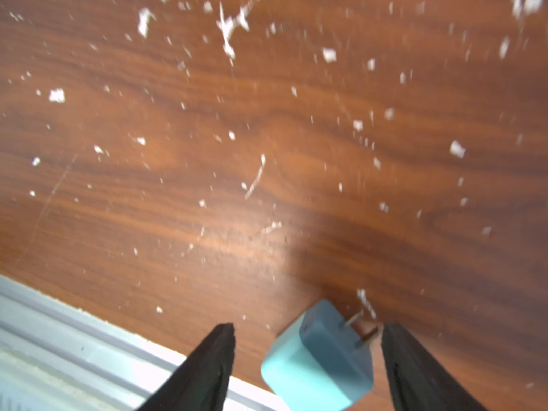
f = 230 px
checking depth order, the surface at column 384, row 266 or the surface at column 173, row 249 nearer the camera? Use a full sentence. -> Comparing how far the surface at column 384, row 266 and the surface at column 173, row 249 are from the camera, the nearer is the surface at column 384, row 266.
Which of the surface at column 314, row 72 or the surface at column 25, row 370 is the shorter distance from the camera? Use a full sentence. -> The surface at column 314, row 72 and the surface at column 25, row 370 differ in depth, and the closer of them is the surface at column 314, row 72.
Is the distance from the camera to the surface at column 131, row 111 greater than the distance to the surface at column 100, row 349? Write 1 for yes and 0 for no. -> 0
What's the as-the-crow-flies distance from the surface at column 131, row 111 to the surface at column 314, row 72? Use a full sentence. -> The direct distance between the surface at column 131, row 111 and the surface at column 314, row 72 works out to 12.4cm.
